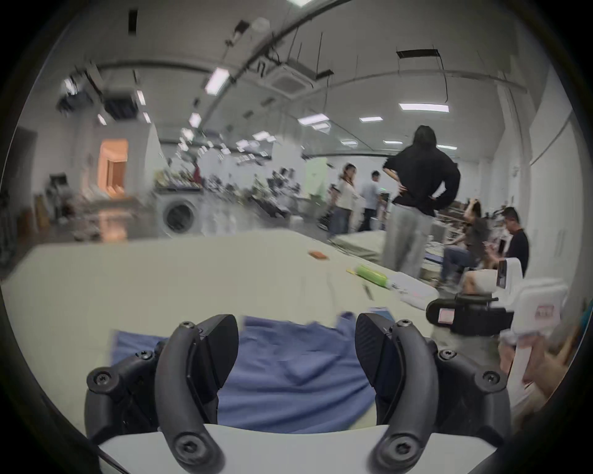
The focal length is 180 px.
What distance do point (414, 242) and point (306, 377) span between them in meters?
1.275

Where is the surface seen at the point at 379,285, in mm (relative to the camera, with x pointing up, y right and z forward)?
(-204, 347, 665)

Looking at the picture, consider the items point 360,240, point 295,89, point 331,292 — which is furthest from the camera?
point 295,89

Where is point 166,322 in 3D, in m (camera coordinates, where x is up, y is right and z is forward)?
(-0.209, -0.323, 0.320)

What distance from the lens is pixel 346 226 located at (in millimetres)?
2734

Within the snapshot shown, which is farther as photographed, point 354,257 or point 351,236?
point 351,236

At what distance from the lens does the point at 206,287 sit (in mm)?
506

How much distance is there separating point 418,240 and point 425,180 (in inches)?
17.89

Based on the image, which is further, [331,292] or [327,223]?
[327,223]

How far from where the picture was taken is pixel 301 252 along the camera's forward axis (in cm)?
96.4

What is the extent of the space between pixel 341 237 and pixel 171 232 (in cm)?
201.4

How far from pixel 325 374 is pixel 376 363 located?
0.294 m

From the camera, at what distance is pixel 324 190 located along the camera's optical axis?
551.6cm

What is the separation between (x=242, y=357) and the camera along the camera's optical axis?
0.291 m

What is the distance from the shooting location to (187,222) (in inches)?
75.06

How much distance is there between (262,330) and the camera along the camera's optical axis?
36.8cm

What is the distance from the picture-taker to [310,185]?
5.871 meters

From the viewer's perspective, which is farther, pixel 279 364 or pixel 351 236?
pixel 351 236

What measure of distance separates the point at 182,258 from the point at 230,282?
29.0 cm

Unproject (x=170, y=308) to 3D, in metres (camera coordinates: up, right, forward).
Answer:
(-0.193, -0.343, 0.369)

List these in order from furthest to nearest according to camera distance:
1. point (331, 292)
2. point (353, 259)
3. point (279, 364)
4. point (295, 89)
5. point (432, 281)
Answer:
1. point (295, 89)
2. point (432, 281)
3. point (353, 259)
4. point (331, 292)
5. point (279, 364)

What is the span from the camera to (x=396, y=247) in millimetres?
1243

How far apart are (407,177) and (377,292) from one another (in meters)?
1.010
